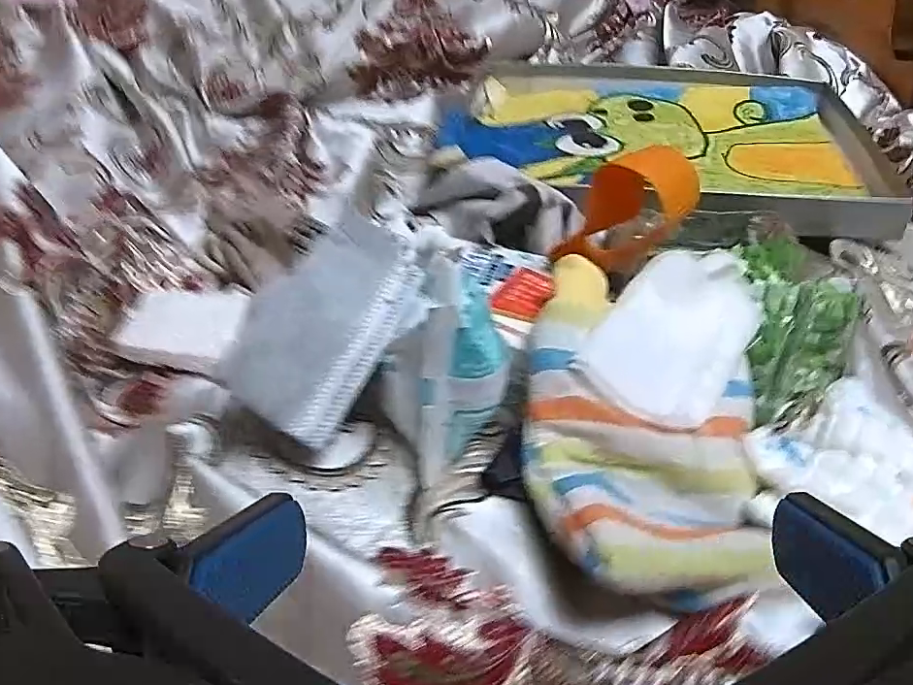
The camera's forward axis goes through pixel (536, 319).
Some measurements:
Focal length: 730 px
Query: What would the coordinates of the orange cup be in the camera's reference frame (x right, y down, z forward), in centimeters?
Result: (5.5, -6.4, 37.8)
Query: Give three numbers, x, y, z, in centimeters: the position of the blue-white packet relative to the camera, with axes x right, y down, z forward.
Result: (-2.5, 1.4, 27.4)
Query: Using the camera axes x right, y down, z forward, what are the x, y, z coordinates of the grey face mask in centimeters?
Result: (-8.1, 0.4, 27.0)
